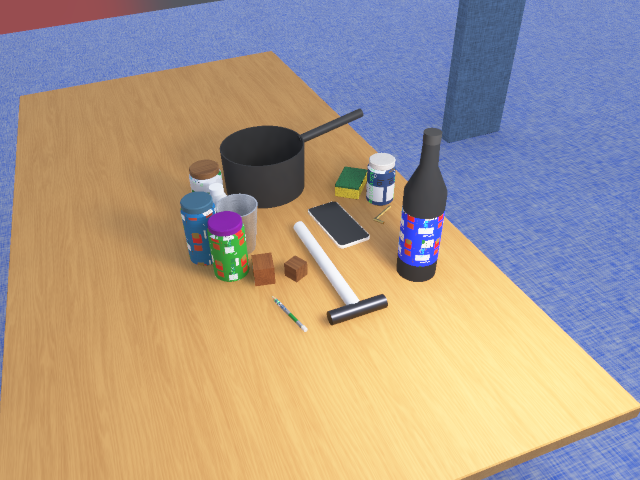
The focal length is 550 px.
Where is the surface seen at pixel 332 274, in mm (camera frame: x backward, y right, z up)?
(-1068, 24, -66)

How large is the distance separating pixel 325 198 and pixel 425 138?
42.8cm

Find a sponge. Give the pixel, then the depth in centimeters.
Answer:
[351, 182], 131.0 centimeters

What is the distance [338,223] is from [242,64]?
1057mm

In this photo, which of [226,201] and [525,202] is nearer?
[226,201]

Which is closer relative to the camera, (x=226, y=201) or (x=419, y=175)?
(x=419, y=175)

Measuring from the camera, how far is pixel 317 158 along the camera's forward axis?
1467 millimetres

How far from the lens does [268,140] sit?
1.393 meters

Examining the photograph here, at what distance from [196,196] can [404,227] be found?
15.89 inches

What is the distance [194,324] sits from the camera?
99.9 centimetres

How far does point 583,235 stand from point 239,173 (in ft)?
5.262

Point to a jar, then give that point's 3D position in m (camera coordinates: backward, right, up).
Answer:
[197,225], at (-1.057, -0.238, 0.028)

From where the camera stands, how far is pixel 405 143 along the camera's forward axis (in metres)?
2.894

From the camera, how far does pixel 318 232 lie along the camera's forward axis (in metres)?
1.213

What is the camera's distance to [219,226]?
1017 mm

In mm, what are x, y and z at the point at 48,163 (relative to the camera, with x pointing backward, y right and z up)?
(-1476, -750, 212)

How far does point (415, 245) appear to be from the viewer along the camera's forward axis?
1.031 metres

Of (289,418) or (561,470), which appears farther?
(561,470)

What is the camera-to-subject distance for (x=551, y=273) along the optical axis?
209.5 cm

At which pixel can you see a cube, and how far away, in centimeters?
(295, 268), 107.0 centimeters
